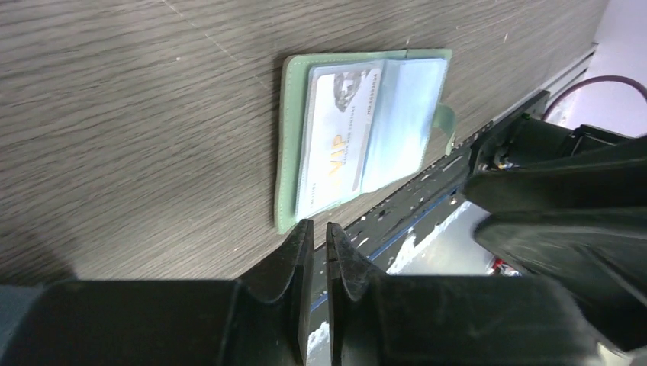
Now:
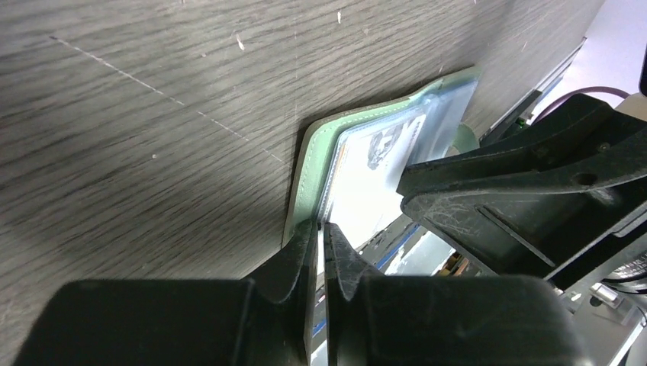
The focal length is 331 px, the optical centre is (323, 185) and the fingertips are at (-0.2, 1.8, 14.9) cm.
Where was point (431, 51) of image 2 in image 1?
[392, 23]
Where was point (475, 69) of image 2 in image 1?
[446, 49]
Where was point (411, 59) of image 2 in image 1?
[373, 26]
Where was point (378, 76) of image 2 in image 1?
[343, 36]
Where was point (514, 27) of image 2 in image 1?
[484, 16]
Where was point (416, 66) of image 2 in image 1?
[380, 34]
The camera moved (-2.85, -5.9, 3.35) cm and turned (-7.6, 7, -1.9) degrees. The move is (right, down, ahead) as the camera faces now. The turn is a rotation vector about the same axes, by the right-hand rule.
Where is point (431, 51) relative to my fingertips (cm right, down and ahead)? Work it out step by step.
In image 1: (392, 23)
Lens distortion: small
Corrected for the turn = (392, 23) rotated by (7.6, -7, 1.9) degrees = (361, -30)
Shift in y = -30 - 51 = -81 px
Pixels from centre = -30 - 185 = -215 px
Depth = (focal length × move down - pixels from centre × move ahead) / shift = (331 × (-5.9) - (-215) × 3.35) / (-81) = (-1952.9 - (-720.25)) / (-81) = -1232.65 / (-81) = 15.2 cm
Right of the camera = (x - centre x) × depth / focal length = (431 - 323) × 15.2 / 331 = 5.0 cm
Down from the camera = (y - centre y) × depth / focal length = (51 - 185) × 15.2 / 331 = -6.2 cm
Offset = (right, down, depth) - fingertips = (5.0, -6.2, 15.2) - (-0.2, 1.8, 14.9) = (5.2, -8.0, 0.3) cm
Between the fingers? no
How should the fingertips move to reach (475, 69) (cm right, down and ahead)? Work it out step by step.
In image 1: (446, 49)
Lens distortion: small
Corrected for the turn = (446, 49) rotated by (7.6, -7, 1.9) degrees = (413, 5)
Shift in y = 5 - 69 = -64 px
Pixels from centre = 5 - 185 = -180 px
Depth = (focal length × move down - pixels from centre × move ahead) / shift = (331 × (-5.9) - (-180) × 3.35) / (-64) = (-1952.9 - (-603)) / (-64) = -1349.9 / (-64) = 21.1 cm
Right of the camera ≈ 9.8 cm
Down from the camera ≈ -7.5 cm
Offset = (right, down, depth) - fingertips = (9.8, -7.5, 21.1) - (-0.2, 1.8, 14.9) = (10.0, -9.3, 6.2) cm
Between the fingers? no
